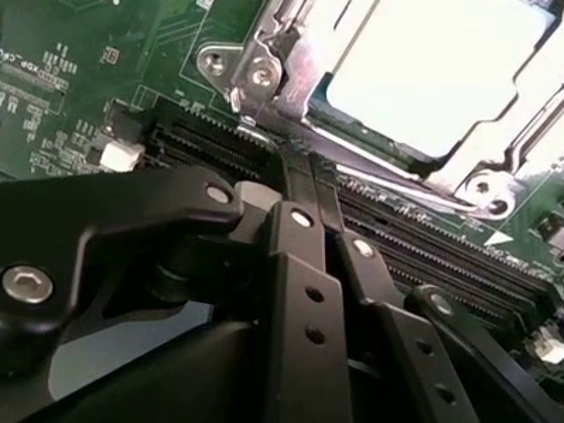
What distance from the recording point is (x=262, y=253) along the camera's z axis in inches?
4.28

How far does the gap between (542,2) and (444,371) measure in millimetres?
94

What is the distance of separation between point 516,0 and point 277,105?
61 millimetres

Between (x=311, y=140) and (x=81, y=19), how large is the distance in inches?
2.71

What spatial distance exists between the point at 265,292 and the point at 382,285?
32 millimetres

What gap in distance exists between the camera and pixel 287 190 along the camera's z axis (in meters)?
0.133

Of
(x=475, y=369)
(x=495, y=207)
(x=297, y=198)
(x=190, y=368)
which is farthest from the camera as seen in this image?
(x=495, y=207)

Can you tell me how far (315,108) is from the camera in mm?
152

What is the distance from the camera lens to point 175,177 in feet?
0.358

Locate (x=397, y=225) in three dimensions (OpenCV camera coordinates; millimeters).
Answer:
(35, 4, 173)

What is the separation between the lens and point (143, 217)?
0.308 ft

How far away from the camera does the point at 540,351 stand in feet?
0.596

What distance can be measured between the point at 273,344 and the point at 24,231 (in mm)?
38

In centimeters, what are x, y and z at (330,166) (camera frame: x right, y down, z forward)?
(1.3, -1.3, 15.9)

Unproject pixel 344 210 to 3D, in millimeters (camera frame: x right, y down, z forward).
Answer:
(19, 0, 171)

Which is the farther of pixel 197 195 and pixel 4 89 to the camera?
pixel 4 89

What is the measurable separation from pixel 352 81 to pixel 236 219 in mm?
54

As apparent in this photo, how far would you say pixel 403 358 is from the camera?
88 mm

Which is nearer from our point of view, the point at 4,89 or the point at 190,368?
the point at 190,368

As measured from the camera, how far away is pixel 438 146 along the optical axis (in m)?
0.153

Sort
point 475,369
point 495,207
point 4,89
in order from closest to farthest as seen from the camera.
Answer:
point 475,369 < point 4,89 < point 495,207

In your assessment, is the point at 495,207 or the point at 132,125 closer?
the point at 132,125

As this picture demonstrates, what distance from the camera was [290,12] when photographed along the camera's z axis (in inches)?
5.32
